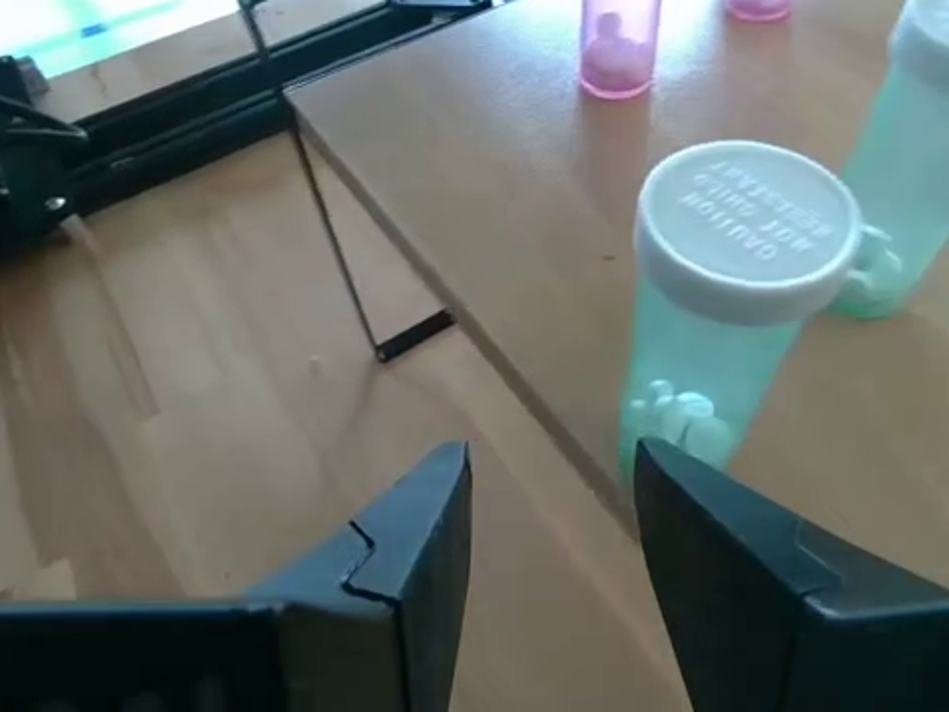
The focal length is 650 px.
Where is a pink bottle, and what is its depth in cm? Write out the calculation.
Pixel: (617, 40)
Edge pixels: (581, 46), (656, 46)
Size in the image = 656 − 581 = 75 px
Real size ≈ 2.2 cm
Distance from the camera = focal length × real size / size in the image = 650 × 2.2 / 75 = 19.1 cm
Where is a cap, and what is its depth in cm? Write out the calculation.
Pixel: (750, 220)
Edge pixels: (634, 233), (860, 233)
Size in the image = 860 − 634 = 226 px
Real size ≈ 2.9 cm
Distance from the camera = focal length × real size / size in the image = 650 × 2.9 / 226 = 8.3 cm
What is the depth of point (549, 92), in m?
0.201
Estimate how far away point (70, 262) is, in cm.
38.1
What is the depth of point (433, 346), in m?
0.331
